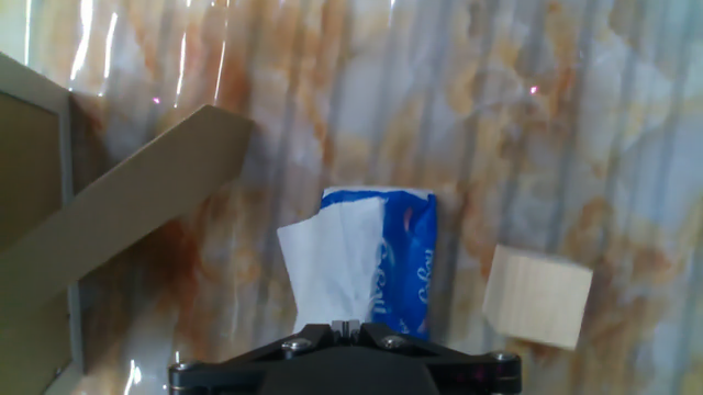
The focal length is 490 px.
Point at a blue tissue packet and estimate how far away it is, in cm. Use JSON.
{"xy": [403, 273], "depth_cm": 40.0}
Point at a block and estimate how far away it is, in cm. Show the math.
Position in the image: (538, 286)
Edges: (526, 339), (545, 255)
Apparent size = sqrt((545 - 526)^2 + (339 - 255)^2) = 86 px
Physical size ≈ 6.4 cm
Depth = focal length * physical size / apparent size = 490 * 6.4 / 86 = 36.5 cm
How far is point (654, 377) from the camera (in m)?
0.421
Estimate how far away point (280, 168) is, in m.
0.438
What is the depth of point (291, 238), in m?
0.438
